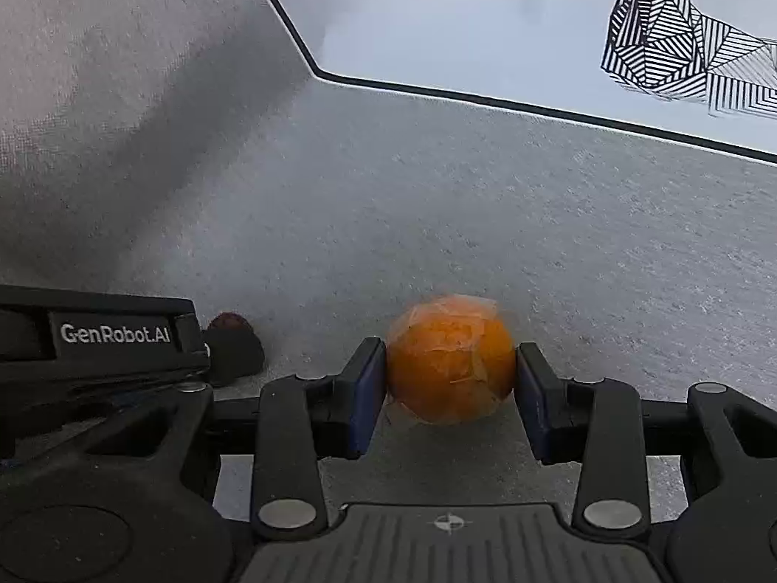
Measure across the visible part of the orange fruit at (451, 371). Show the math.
Actual span ≈ 3.2 cm
Opposite edges: (451, 296), (451, 423)
Span in the image = 423 - 296 = 127 px
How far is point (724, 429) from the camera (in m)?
0.074
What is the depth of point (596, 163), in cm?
23.3
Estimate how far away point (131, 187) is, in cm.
21.2
